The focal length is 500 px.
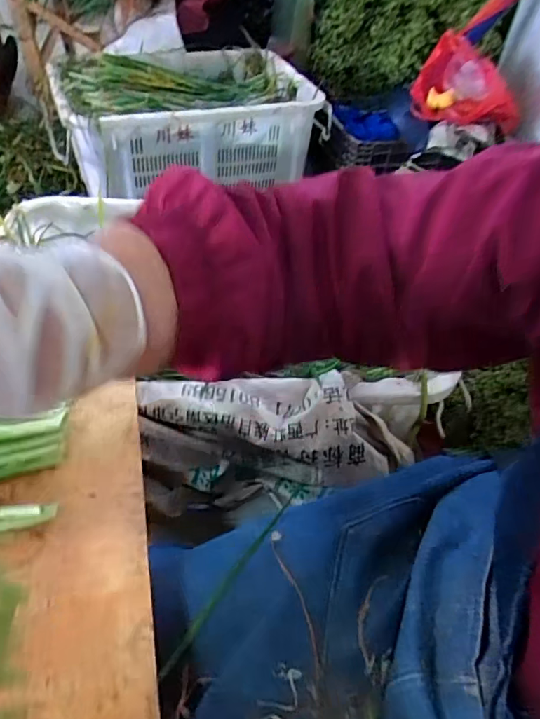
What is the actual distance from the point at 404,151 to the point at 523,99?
330 mm

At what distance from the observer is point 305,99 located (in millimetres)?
1233

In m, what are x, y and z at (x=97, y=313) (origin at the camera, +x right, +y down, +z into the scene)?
(-0.062, -0.017, 0.180)

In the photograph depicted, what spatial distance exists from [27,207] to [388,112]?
3.047ft

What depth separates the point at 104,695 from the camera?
27.0 cm

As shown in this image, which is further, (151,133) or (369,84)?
(369,84)

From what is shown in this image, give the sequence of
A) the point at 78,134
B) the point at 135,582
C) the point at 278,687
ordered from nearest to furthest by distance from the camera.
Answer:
the point at 135,582
the point at 278,687
the point at 78,134

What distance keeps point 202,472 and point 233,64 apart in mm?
1234

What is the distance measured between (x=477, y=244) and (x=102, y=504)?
285 millimetres

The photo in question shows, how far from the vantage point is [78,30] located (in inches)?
62.56

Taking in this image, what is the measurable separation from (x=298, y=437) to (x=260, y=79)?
1.22m

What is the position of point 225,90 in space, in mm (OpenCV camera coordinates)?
(-126, -760, 1415)

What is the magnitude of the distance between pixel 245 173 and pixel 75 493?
1180 mm

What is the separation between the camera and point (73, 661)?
28.0cm

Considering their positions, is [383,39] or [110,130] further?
[383,39]

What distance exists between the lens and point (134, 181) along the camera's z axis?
126.6 cm

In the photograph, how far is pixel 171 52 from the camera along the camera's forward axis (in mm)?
1392

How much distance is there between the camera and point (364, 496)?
1.575ft

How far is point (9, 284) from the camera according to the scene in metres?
0.16

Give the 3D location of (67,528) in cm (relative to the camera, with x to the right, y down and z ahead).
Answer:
(-13.4, 11.2, 33.2)

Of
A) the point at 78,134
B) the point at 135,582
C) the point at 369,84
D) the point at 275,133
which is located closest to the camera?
the point at 135,582

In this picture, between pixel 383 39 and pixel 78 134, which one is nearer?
pixel 78 134

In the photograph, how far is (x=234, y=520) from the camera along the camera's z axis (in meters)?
0.79
